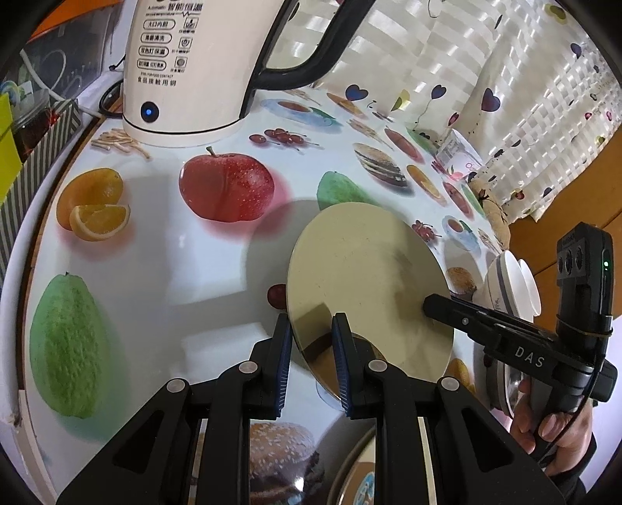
true distance the surface at (163, 341) to the surface at (252, 159):
17.5 cm
the surface at (412, 284) depth from viewpoint:
17.4 cm
depth to the surface at (439, 293):
17.8 cm
the surface at (428, 139)–the surface at (198, 368) distance:
70.2 cm
distance camera to the surface at (198, 368):
11.9 cm
